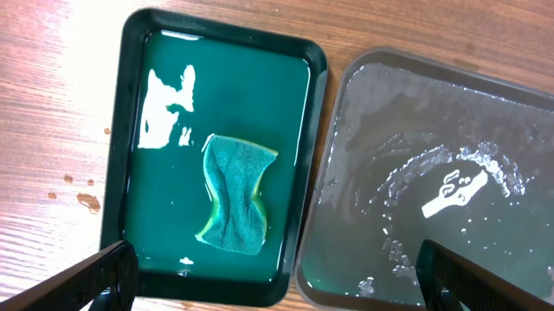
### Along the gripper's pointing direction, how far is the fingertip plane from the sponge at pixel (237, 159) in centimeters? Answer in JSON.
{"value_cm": 17.2}

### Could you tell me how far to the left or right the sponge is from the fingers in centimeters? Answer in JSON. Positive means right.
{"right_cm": -3.8}

